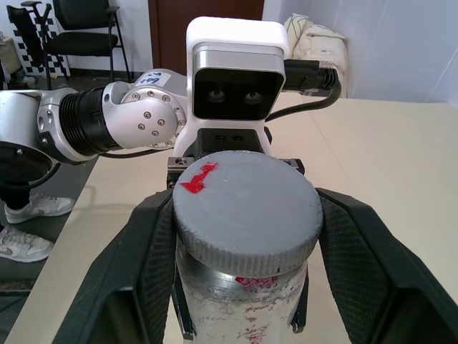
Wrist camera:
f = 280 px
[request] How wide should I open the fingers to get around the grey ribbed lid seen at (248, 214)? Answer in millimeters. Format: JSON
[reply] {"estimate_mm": 44}
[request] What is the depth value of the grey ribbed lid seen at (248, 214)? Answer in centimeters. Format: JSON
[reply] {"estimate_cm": 8.4}
